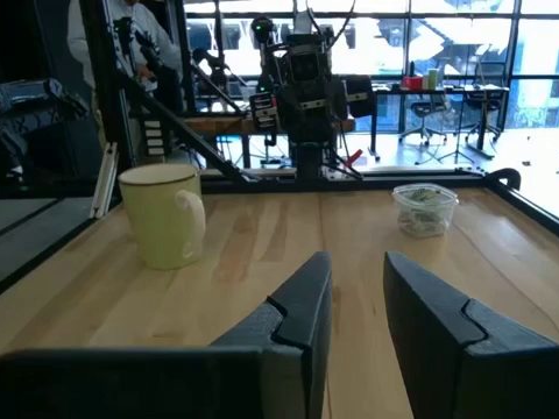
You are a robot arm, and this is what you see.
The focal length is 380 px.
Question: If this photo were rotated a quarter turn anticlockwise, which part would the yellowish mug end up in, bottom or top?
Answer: bottom

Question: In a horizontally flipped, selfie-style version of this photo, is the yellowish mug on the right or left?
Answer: right

